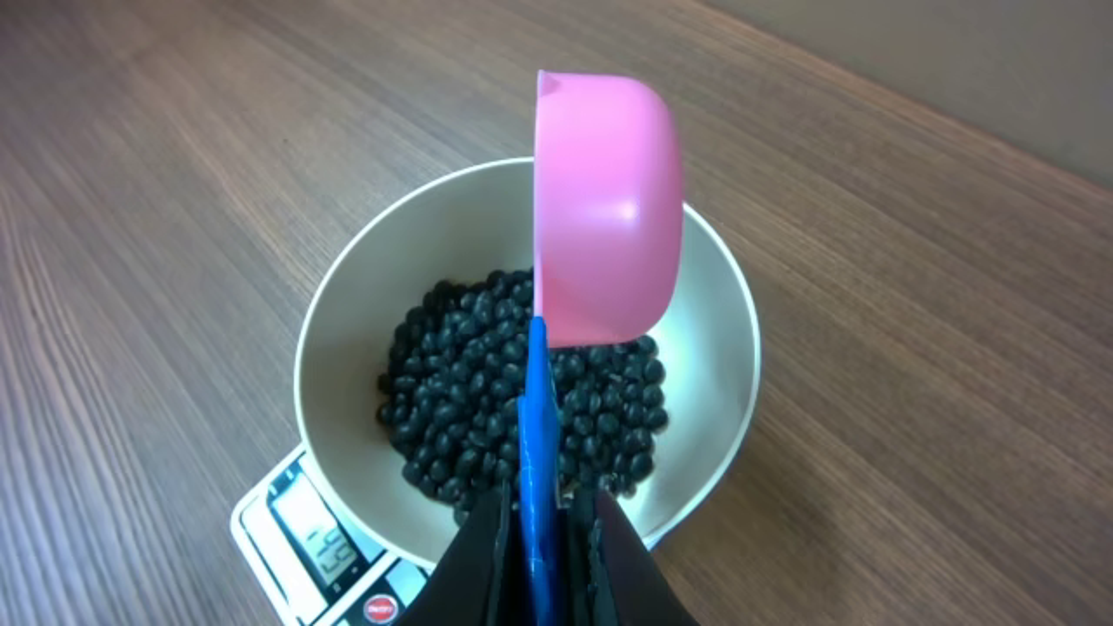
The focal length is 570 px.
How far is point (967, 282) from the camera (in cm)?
30.4
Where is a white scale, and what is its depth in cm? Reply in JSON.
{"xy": [338, 583], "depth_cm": 24.8}
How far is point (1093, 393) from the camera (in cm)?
26.9
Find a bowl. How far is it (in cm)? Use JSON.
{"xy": [449, 233], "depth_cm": 25.8}
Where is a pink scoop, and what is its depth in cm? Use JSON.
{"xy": [609, 176], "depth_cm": 13.0}
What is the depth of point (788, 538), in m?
0.253
